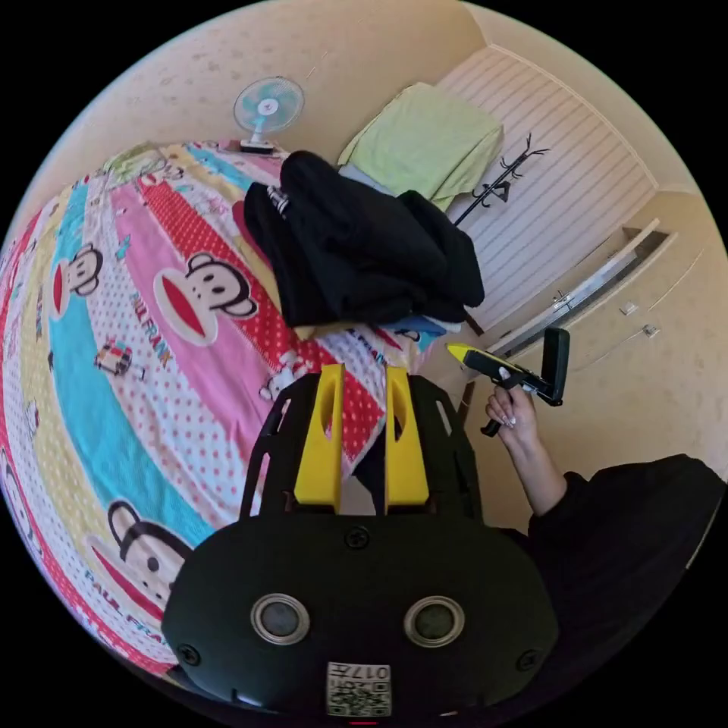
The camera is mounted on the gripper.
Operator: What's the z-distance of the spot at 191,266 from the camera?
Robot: around 30.1cm
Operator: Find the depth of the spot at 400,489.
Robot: around 6.3cm
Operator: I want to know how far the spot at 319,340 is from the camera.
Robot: around 38.3cm
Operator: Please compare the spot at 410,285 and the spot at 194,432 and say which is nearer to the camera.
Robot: the spot at 194,432
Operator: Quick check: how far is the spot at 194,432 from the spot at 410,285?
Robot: around 41.1cm
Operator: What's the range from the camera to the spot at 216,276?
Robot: around 32.5cm
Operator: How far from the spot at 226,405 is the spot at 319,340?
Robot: around 19.6cm
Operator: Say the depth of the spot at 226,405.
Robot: around 24.8cm
